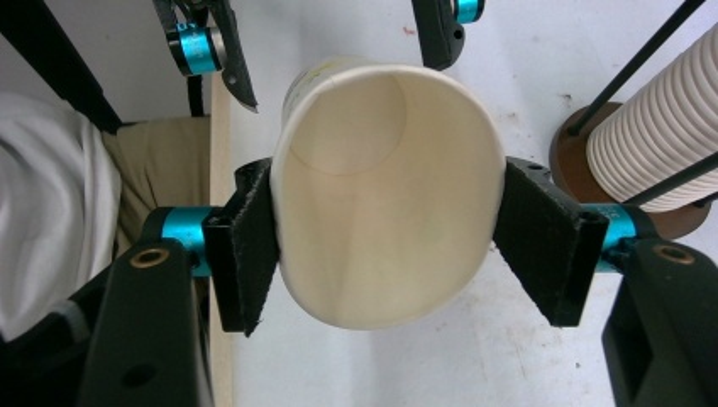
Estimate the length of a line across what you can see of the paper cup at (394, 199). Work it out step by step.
Actual size ~ 6.3 cm
Edge pixels: (271, 181), (494, 214)
Size in pixels = sqrt((494 - 271)**2 + (214 - 181)**2) = 225 px
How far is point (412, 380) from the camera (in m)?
0.208
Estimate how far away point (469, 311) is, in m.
0.223
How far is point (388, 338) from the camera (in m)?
0.216
